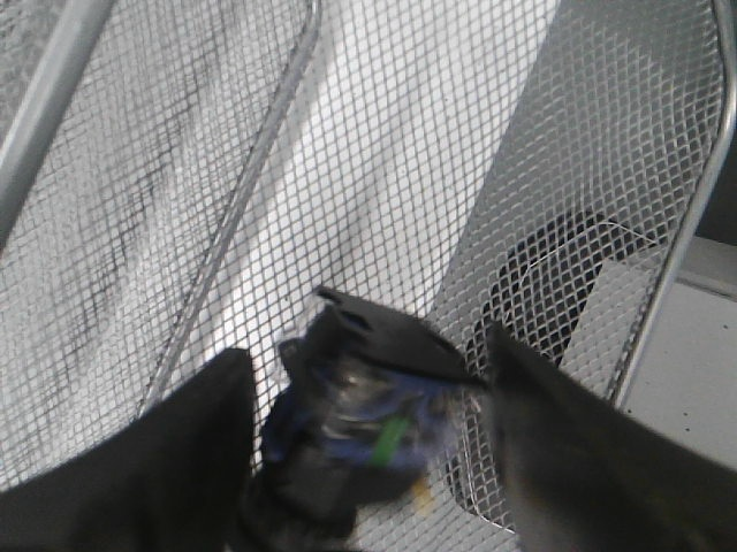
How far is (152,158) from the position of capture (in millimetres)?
244

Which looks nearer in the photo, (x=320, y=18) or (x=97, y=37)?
(x=97, y=37)

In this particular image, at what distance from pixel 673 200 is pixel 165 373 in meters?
0.217

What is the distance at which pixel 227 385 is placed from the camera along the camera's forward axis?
0.099m

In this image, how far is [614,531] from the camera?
2.86 inches

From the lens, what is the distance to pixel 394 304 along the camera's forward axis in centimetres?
26.3

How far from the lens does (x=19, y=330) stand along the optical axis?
243 millimetres

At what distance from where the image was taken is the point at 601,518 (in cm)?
7.5

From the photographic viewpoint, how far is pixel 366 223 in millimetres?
261

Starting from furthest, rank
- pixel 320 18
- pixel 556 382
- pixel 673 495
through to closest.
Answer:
pixel 320 18
pixel 556 382
pixel 673 495

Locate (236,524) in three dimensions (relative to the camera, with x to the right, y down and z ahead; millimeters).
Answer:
(-24, 50, 104)

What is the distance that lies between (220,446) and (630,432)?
0.064 metres

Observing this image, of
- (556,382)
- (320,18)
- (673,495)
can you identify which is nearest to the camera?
(673,495)

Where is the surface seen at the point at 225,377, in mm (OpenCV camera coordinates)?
(-26, 23, 100)

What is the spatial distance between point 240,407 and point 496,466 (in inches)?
2.01

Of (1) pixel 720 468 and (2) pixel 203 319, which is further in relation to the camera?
(2) pixel 203 319

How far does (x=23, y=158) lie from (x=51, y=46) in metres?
0.019

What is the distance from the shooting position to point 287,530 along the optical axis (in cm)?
10.4

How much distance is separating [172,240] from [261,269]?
42 millimetres

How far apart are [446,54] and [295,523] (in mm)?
215

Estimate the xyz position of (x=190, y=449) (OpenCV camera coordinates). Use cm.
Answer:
(-2.6, 2.9, 8.4)

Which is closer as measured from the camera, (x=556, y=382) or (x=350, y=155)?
(x=556, y=382)

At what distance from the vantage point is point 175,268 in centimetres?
25.5
